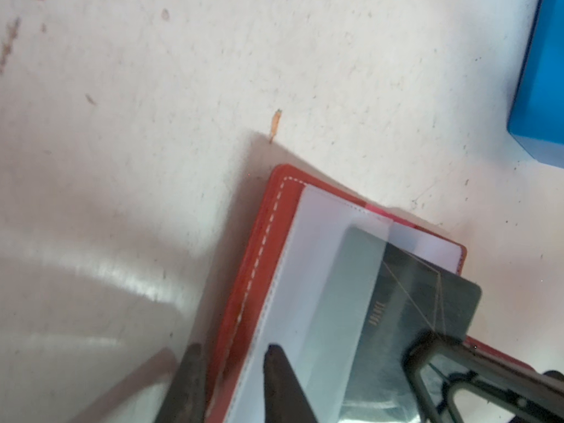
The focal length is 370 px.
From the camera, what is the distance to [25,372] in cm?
7.6

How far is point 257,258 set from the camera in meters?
0.105

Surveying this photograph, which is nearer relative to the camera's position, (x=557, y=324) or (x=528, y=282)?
(x=528, y=282)

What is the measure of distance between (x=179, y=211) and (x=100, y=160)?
24 mm

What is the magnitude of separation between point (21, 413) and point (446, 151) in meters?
0.184

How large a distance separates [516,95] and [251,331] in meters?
0.221

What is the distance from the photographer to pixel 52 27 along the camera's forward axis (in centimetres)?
6.1

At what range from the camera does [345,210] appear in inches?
4.58

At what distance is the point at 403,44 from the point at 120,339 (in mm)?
133

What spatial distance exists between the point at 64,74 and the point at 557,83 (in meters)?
0.250

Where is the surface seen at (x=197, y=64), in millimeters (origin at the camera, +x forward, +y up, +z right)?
(84, 33, -21)

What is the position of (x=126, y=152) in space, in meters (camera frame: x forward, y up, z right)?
(0.078, 0.012, -0.035)

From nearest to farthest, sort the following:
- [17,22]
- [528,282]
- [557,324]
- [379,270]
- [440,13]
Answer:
1. [17,22]
2. [379,270]
3. [440,13]
4. [528,282]
5. [557,324]

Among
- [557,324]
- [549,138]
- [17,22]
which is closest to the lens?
[17,22]

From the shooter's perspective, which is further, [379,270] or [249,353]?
[379,270]

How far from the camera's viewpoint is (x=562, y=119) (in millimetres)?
214

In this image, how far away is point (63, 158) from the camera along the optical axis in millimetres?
69

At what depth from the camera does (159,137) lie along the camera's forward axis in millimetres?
82

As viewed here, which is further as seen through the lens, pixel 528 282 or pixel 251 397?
pixel 528 282

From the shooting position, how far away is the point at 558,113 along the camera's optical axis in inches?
8.48

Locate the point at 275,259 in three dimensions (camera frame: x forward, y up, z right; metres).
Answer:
(0.106, -0.012, -0.003)

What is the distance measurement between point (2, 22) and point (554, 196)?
40.3 centimetres

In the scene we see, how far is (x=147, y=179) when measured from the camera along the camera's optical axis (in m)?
0.083
